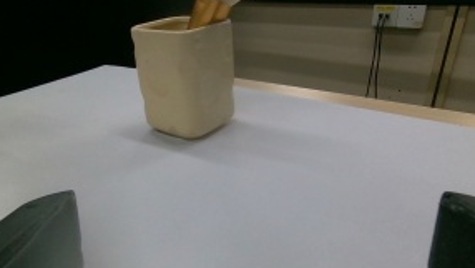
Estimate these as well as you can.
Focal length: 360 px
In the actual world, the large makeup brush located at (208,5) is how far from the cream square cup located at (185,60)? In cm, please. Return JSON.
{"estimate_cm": 6}
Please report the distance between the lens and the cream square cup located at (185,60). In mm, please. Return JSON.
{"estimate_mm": 330}
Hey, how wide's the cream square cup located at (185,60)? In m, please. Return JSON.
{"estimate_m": 0.10}
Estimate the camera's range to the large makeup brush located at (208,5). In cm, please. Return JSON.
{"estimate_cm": 34}
